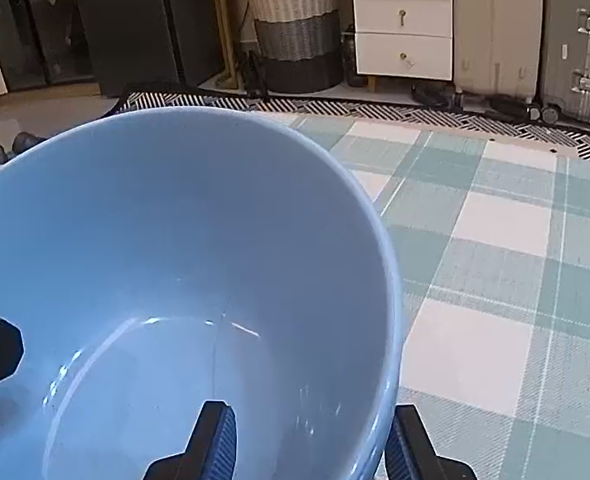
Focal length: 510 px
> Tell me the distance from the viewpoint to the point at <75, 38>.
Close to 264.3 centimeters.
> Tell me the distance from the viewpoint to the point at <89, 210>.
Close to 19.2 centimeters.
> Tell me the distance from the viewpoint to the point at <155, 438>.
Close to 17.5 centimeters.
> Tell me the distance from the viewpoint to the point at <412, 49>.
Close to 193.5 centimeters.
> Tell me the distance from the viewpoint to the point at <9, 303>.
Close to 18.0 centimeters.
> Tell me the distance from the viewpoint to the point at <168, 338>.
Close to 19.9 centimeters.
